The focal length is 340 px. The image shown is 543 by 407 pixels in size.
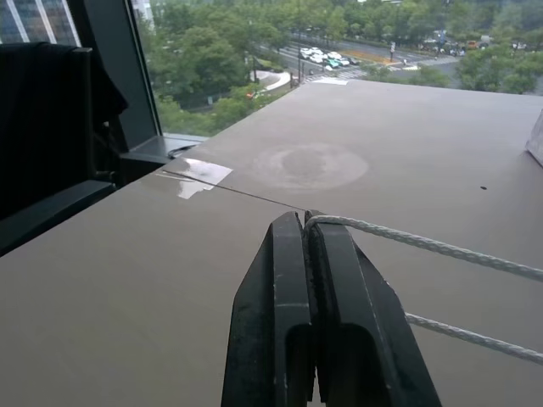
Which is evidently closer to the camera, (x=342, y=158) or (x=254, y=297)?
(x=254, y=297)

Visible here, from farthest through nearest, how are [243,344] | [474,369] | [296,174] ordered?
[296,174], [474,369], [243,344]

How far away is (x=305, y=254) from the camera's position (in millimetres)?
76

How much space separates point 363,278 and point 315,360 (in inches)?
0.72

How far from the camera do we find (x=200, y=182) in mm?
359

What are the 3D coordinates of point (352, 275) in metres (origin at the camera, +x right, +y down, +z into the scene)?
(0.016, 0.014, 0.066)

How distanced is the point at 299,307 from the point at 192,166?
355 millimetres

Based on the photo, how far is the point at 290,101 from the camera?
2.033 feet

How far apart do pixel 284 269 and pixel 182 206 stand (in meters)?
0.265

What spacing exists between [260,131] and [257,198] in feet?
0.620

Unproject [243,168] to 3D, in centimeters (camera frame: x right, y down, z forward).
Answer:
(-3.3, -3.8, 38.2)

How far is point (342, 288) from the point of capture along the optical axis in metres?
0.063

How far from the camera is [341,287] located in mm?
63

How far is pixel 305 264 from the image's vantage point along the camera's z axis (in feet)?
0.232

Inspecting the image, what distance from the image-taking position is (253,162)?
39.4cm

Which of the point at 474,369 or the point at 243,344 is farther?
the point at 474,369

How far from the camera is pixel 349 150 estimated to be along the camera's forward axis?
0.403m

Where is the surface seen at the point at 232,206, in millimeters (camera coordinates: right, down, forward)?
(-37, 4, 313)

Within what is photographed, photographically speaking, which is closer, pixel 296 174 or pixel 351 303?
pixel 351 303

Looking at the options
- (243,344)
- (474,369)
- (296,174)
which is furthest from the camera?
(296,174)

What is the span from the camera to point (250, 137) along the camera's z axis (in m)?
0.466
